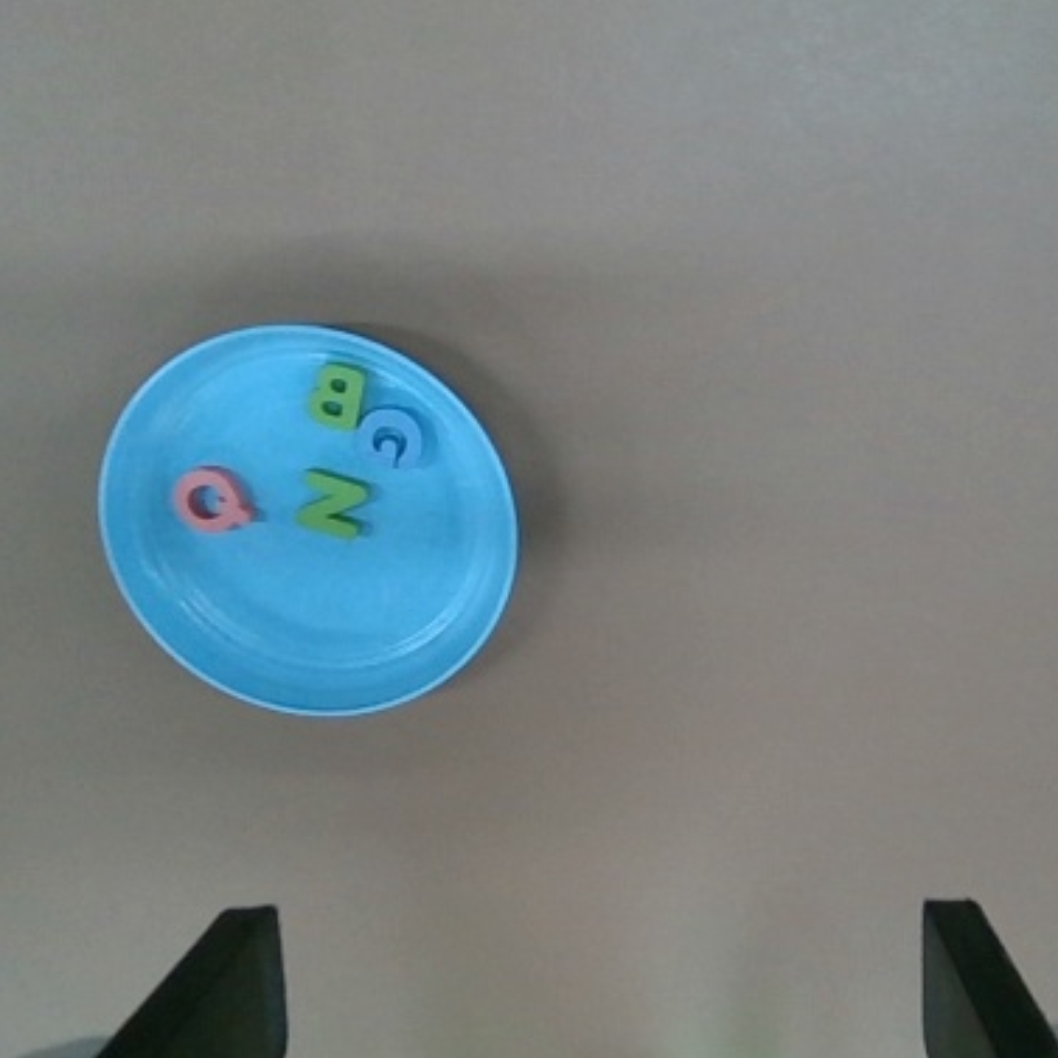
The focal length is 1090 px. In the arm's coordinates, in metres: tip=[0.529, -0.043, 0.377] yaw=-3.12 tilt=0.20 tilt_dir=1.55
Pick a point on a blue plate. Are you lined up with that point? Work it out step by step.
Blue plate: at (304, 593)
Where the gripper would land: (650, 402)
Error right in the image ≈ -0.176 m
Error up in the image ≈ -0.096 m
Image right, in the arm's axes = (cos(yaw), sin(yaw)) = (cos(-3.12), sin(-3.12)) = (-1.000, -0.022)
Image up, in the arm's axes = (-sin(yaw), cos(yaw)) = (0.022, -1.000)
Move = error right × image right + error up × image up = -0.176 × (-1.000, -0.022) + (-0.096) × (0.022, -1.000) = (0.174, 0.100) m
Target = tip + move = (0.529, -0.043) + (0.174, 0.100) = (0.703, 0.057) m
Distance to move = √(0.174² + 0.100²) = 0.201 m
Lined up (within 0.02 m)? 0.201 ≥ 0.02, so no
